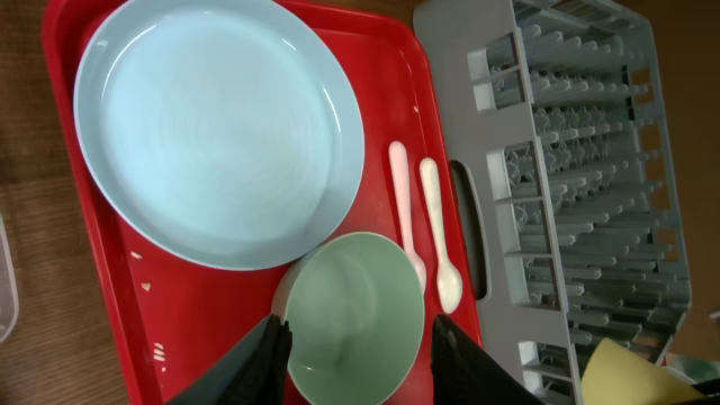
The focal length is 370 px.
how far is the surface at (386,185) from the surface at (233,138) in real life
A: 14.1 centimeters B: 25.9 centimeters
A
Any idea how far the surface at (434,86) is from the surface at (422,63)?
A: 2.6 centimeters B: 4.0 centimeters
A
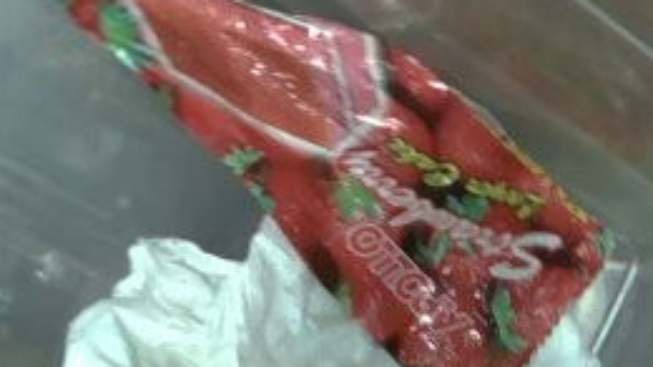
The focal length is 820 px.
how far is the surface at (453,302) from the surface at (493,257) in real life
1.4 centimeters
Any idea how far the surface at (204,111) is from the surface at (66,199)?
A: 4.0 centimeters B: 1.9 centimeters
A
